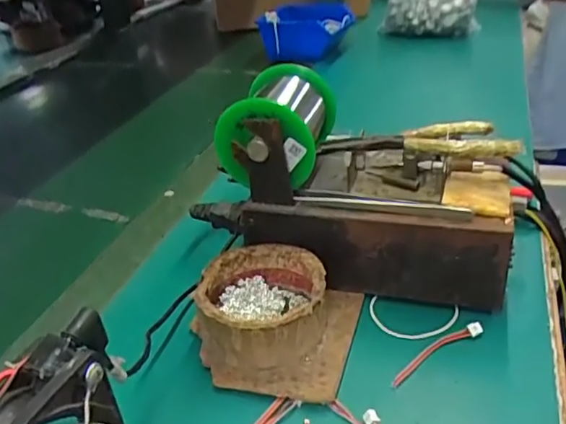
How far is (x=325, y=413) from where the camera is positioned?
0.316 metres

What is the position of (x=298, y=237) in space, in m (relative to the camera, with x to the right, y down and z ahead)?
(0.011, 0.018, 0.383)

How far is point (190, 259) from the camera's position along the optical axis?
1.528 ft

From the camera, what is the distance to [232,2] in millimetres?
1018

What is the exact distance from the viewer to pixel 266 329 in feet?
1.055

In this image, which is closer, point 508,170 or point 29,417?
point 29,417

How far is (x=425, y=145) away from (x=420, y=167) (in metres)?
0.022

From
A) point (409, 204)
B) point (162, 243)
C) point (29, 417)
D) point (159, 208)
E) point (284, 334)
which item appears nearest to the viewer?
point (29, 417)

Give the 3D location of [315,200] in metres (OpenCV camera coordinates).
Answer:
(0.022, -0.008, 0.379)

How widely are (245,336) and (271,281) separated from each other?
84mm

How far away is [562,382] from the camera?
0.325 metres

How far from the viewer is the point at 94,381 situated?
0.200m

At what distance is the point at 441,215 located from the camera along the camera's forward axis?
1.156ft

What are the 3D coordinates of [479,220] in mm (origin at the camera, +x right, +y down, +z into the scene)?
(123, 5, 345)

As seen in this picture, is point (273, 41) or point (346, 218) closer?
point (346, 218)

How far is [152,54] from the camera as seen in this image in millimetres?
1264

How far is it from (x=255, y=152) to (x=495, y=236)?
0.526 feet

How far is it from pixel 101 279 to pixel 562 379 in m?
0.339

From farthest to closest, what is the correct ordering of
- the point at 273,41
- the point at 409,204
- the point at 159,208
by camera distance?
the point at 273,41
the point at 159,208
the point at 409,204

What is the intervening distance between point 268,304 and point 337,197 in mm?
87

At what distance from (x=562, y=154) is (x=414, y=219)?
117.9 cm

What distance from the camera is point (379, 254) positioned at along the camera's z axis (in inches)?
14.54
